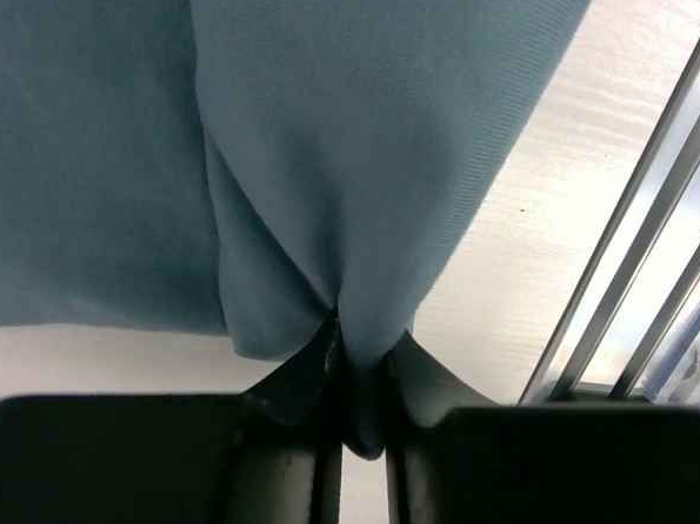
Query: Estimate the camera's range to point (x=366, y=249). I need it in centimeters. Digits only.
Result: 12.1
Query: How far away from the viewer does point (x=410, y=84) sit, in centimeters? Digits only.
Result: 10.9
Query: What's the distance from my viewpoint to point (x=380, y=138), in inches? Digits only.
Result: 4.6
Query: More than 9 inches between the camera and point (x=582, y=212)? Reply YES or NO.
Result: NO
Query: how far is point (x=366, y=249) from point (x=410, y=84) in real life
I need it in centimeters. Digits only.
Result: 4.2
